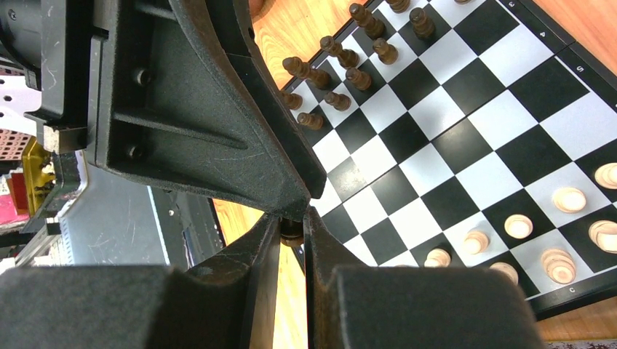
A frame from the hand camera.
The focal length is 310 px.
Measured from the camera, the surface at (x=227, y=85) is 11cm away.
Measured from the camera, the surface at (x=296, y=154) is 14cm away.
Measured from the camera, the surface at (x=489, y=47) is 23cm away.
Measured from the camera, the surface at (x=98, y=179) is 61cm away.
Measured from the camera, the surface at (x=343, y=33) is 30cm away.
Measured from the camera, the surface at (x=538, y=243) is 21cm away.
